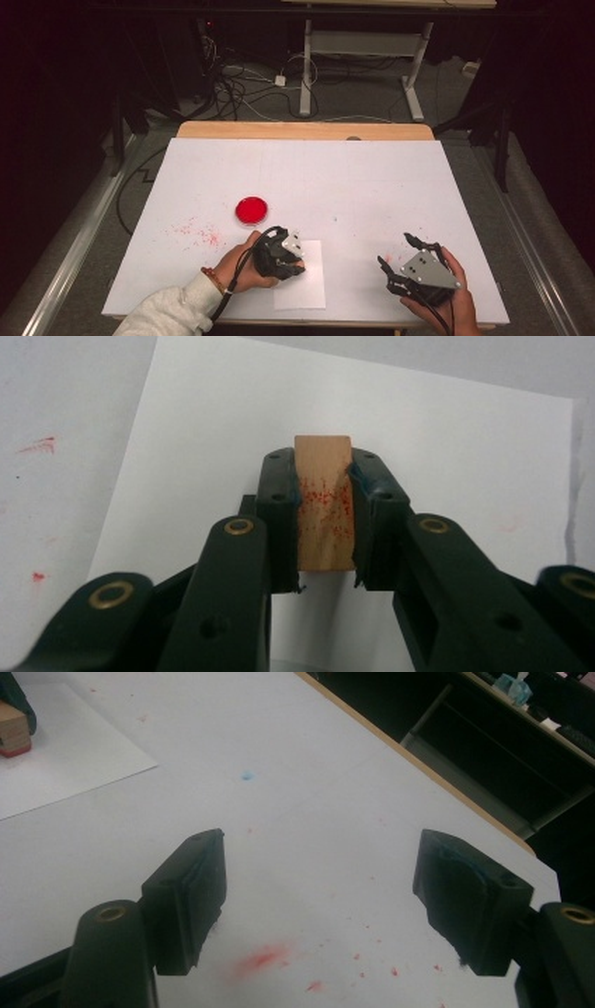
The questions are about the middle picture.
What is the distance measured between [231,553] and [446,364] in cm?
10.0

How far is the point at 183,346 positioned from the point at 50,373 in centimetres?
4.6

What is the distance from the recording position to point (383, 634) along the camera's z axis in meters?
0.10

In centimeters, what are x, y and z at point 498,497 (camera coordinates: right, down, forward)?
(6.7, -0.2, 10.9)

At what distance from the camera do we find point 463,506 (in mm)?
108

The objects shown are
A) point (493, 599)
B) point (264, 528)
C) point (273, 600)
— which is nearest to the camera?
point (493, 599)

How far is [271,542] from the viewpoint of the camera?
0.08m

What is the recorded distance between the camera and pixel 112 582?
0.210 feet

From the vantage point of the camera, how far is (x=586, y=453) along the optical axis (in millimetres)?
111

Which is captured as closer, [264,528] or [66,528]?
[264,528]

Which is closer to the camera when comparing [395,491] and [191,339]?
[395,491]

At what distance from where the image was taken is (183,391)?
0.11 metres

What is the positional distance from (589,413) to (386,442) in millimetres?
73

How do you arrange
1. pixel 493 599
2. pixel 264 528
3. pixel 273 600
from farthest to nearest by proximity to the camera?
1. pixel 273 600
2. pixel 264 528
3. pixel 493 599

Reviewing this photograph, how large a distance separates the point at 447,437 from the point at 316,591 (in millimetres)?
68

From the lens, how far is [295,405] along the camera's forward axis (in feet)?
0.37

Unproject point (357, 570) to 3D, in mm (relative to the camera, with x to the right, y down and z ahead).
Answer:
(17, 18, 91)

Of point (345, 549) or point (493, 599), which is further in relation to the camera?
point (345, 549)

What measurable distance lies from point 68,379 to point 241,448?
0.215ft

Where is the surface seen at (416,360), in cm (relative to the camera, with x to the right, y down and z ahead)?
(4.2, -5.0, 11.5)

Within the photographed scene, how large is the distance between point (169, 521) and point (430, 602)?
7.9 centimetres

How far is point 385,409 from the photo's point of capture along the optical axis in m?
0.11

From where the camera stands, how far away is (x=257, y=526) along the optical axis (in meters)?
0.08
